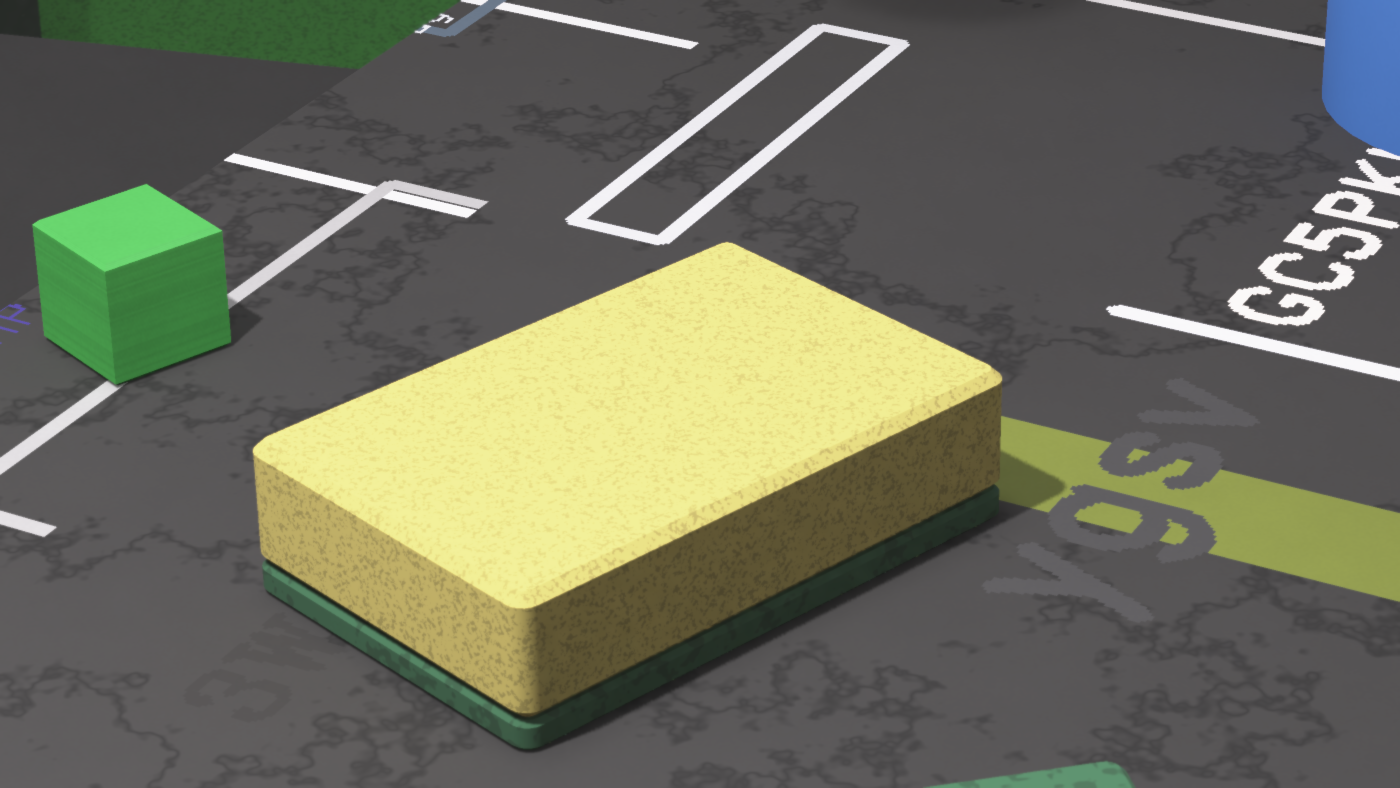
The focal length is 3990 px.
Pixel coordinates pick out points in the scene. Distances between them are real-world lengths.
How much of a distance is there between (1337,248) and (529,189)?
0.559 ft

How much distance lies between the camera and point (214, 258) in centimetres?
77.8

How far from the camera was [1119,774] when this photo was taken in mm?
584

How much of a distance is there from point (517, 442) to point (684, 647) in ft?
0.154

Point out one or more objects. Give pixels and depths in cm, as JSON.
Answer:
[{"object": "block", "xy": [132, 283], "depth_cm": 76.7}]

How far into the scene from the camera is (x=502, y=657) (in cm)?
65.5

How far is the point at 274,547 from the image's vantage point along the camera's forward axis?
27.51 inches

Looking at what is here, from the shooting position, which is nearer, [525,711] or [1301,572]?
[525,711]

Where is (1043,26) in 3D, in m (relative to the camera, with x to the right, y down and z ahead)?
(0.079, -0.085, 0.921)

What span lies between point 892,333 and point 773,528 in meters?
0.059

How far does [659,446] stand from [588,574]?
0.136ft

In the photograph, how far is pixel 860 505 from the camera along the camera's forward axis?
697 mm

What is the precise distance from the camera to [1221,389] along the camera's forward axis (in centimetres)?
76.7

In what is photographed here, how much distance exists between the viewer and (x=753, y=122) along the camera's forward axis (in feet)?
2.878

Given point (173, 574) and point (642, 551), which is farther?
point (173, 574)

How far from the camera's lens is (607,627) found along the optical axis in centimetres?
66.2

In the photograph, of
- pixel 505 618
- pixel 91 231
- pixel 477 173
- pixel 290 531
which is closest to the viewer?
pixel 505 618

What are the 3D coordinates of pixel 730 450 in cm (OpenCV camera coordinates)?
(0.5, 1.0, 68.8)
